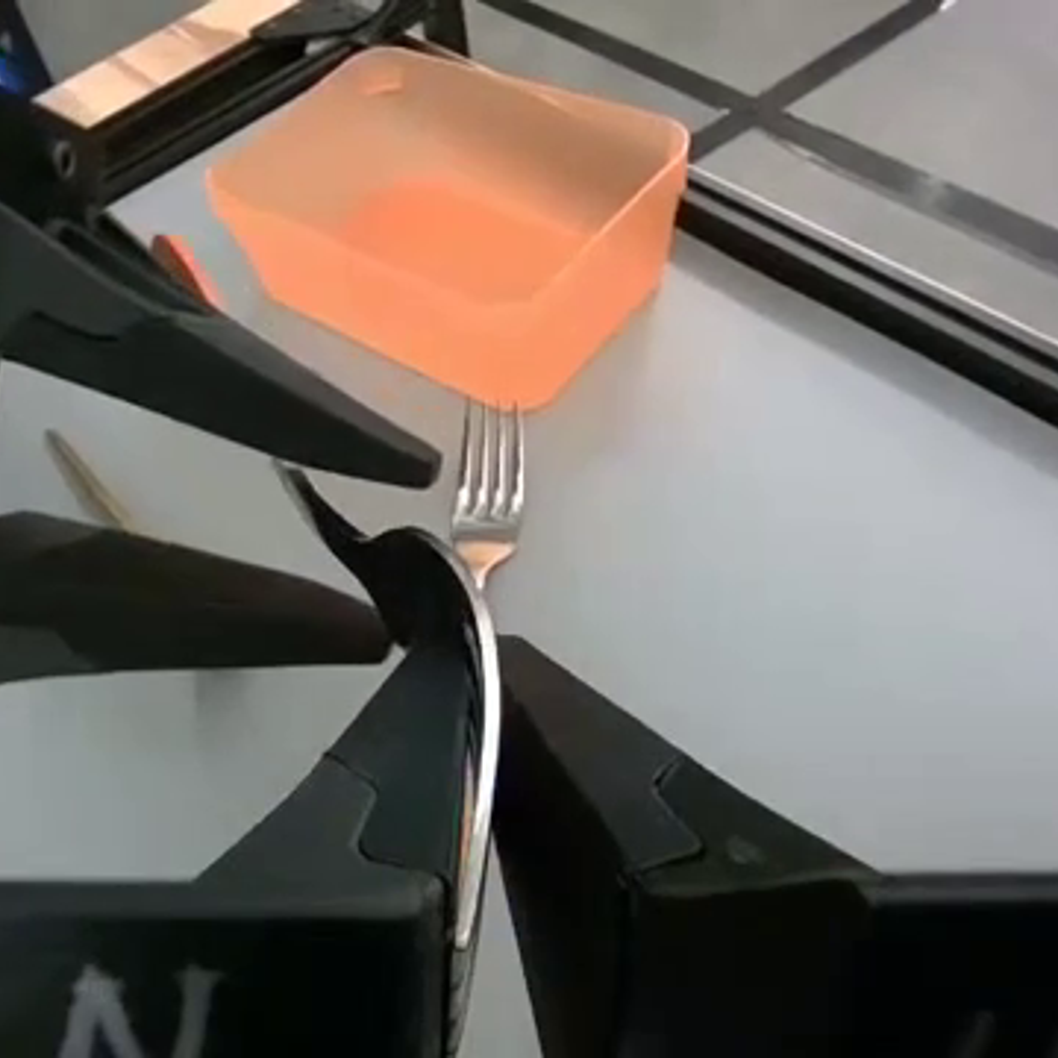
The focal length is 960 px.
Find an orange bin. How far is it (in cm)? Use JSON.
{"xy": [448, 204], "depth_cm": 48.7}
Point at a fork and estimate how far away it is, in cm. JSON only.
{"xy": [486, 509], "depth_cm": 36.6}
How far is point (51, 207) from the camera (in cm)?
13.7
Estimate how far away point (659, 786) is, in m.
0.070
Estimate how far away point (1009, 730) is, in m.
0.283
